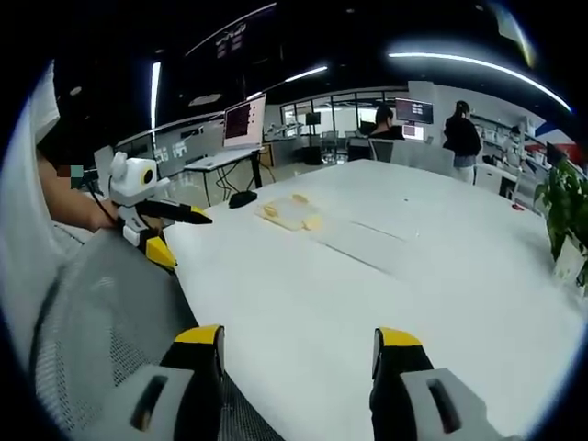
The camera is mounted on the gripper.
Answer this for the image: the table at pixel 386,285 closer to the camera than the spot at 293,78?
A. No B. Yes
B.
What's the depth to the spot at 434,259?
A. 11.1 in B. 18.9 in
A.
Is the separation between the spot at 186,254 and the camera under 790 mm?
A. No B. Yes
B.
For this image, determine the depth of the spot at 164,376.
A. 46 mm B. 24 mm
A.
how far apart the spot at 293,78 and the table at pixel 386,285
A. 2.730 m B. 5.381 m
B.
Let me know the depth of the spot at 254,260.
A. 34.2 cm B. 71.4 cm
A.
